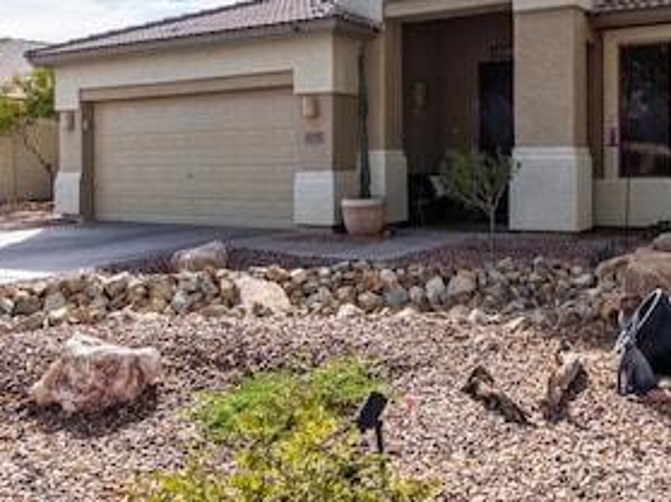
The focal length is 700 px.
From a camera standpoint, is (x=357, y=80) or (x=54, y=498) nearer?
(x=54, y=498)

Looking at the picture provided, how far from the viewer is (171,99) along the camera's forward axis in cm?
1330

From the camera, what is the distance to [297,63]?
11087 millimetres

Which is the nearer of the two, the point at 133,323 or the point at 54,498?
the point at 54,498

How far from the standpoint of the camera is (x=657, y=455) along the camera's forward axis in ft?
9.84

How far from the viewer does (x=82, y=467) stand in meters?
3.49

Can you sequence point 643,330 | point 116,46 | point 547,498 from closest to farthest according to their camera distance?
point 547,498
point 643,330
point 116,46

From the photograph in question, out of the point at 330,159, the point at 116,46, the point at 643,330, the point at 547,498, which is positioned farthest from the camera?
the point at 116,46

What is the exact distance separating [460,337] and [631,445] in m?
2.04

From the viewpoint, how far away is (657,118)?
9413 millimetres

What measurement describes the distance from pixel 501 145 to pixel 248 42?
4.70 m

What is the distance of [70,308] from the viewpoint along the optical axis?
676 cm

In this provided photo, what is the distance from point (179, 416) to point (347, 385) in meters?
0.88

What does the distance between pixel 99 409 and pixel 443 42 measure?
1050 centimetres

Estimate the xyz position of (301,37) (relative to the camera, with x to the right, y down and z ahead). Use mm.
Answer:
(-487, -3360, 10927)

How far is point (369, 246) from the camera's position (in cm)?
959

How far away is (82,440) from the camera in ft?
12.7

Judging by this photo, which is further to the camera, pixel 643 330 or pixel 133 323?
pixel 133 323

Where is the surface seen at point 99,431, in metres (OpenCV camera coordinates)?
(-1.12, 0.87, 3.96)

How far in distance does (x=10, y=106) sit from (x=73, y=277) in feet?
36.3

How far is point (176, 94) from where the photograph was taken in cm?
1312

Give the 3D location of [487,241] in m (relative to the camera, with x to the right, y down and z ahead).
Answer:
(2.07, -0.13, 9.29)

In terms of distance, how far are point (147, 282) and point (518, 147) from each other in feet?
17.3
